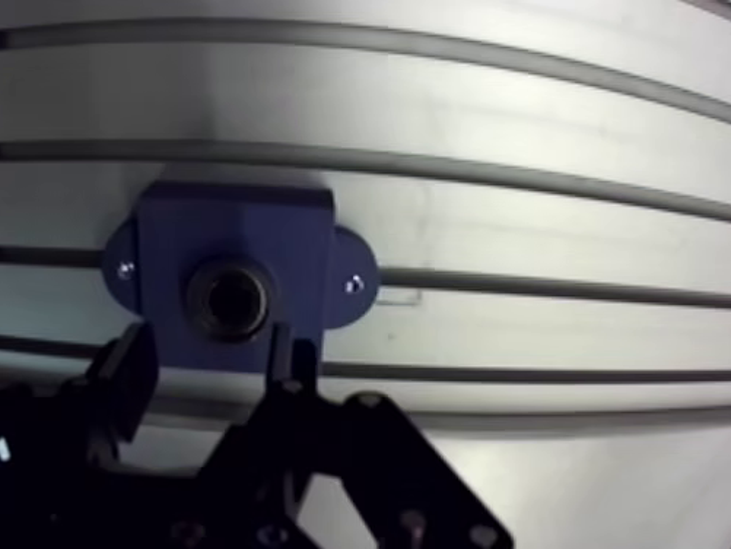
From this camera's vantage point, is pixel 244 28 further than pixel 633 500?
No

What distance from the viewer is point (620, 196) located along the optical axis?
0.246 metres

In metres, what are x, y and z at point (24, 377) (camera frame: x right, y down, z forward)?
(-0.179, 0.054, 0.251)

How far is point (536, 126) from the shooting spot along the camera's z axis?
0.223 metres

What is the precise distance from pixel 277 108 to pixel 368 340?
4.40 inches

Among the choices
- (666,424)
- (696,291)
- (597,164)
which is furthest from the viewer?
(666,424)

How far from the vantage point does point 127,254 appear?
8.63 inches

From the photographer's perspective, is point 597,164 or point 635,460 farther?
point 635,460

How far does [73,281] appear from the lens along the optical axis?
23.2cm

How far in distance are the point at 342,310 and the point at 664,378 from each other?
20.0 cm

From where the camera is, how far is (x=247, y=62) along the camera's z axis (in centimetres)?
20.2

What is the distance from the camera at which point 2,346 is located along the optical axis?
245 mm

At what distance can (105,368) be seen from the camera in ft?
0.439

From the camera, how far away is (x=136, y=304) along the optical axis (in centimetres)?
22.7

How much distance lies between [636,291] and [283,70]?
0.203 metres

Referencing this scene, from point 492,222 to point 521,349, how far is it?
0.227 feet

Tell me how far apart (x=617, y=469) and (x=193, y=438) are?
9.66 inches

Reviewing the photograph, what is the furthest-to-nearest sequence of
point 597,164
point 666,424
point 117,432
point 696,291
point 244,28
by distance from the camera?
point 666,424 → point 696,291 → point 597,164 → point 244,28 → point 117,432

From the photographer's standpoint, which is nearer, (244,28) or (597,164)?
(244,28)

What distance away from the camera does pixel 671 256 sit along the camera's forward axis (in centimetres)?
25.5

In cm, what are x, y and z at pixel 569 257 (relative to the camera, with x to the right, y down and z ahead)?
(9.6, -0.8, 25.0)

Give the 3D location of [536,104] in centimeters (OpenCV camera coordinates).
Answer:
(7.2, -7.1, 22.0)

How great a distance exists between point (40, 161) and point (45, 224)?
29 mm
